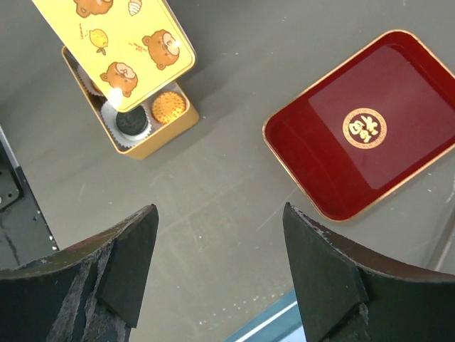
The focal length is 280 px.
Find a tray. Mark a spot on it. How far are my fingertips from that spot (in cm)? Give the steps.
Where the fingertips would meet: pixel (220, 211), depth ≈ 14.9 cm
Tray: pixel (359, 159), depth ≈ 36.6 cm
Forward = object depth - fingertip depth = 36.6 - 14.9 = 21.7 cm
Right of the fingertips ≈ 17.8 cm
Down from the fingertips ≈ -3.8 cm
Total distance = √(forward² + right² + down²) = √(21.7² + 17.8² + (-3.8)²) = 28.3 cm
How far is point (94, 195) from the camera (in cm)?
41.1
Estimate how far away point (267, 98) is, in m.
0.396
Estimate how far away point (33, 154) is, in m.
0.434
